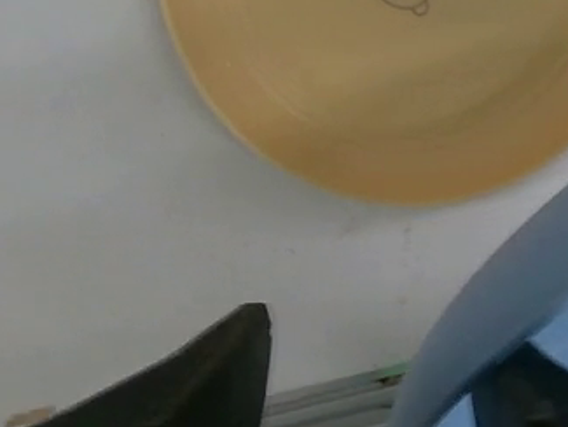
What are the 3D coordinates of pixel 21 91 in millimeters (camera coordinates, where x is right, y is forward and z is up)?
(-111, 315, 52)

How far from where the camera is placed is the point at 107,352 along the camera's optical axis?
1.229 ft

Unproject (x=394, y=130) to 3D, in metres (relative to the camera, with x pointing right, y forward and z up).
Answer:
(0.050, 0.305, 0.037)

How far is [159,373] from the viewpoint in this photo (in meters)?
0.105

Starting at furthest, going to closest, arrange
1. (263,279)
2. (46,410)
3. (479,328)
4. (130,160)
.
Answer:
(46,410) → (263,279) → (130,160) → (479,328)

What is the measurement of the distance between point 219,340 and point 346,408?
11.27 inches

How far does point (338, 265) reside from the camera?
1.133 feet

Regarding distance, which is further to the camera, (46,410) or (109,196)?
(46,410)

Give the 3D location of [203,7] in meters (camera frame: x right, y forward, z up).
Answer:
(-0.031, 0.284, 0.082)

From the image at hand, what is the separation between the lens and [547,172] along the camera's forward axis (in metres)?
0.318

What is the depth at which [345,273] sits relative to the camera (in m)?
0.347

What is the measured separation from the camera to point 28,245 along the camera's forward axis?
348 mm

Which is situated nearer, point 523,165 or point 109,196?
point 523,165

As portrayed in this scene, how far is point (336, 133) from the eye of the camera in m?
0.305

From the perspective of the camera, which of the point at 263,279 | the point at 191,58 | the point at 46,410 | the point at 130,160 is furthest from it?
the point at 46,410

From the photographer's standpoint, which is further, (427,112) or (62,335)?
(62,335)

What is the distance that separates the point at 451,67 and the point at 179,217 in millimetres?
146

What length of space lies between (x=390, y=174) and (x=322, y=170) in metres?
0.031

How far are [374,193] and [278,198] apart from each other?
4.9cm

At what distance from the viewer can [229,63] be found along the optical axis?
0.292 meters

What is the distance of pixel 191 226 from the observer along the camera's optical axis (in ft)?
1.115

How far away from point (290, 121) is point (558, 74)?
0.390ft

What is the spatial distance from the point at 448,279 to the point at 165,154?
152 millimetres
